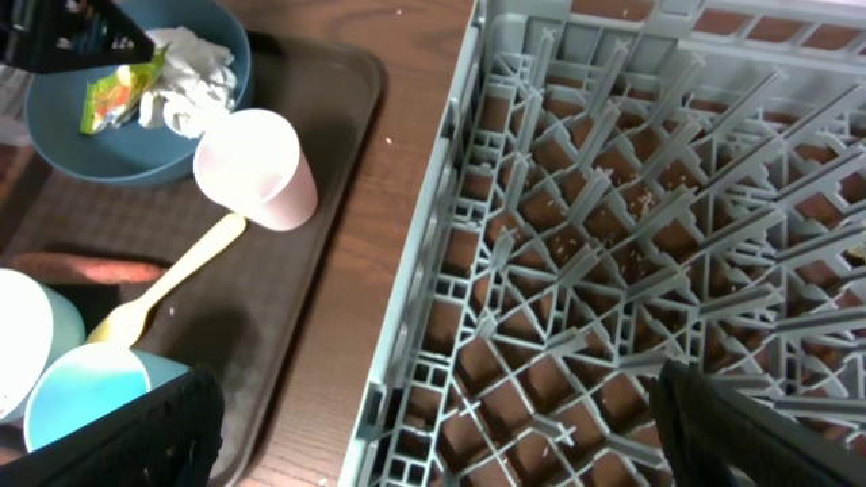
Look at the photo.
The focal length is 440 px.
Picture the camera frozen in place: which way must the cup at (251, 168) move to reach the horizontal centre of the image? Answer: right
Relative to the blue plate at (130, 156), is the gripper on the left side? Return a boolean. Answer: false
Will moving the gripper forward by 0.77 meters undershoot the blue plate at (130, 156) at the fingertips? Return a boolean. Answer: false
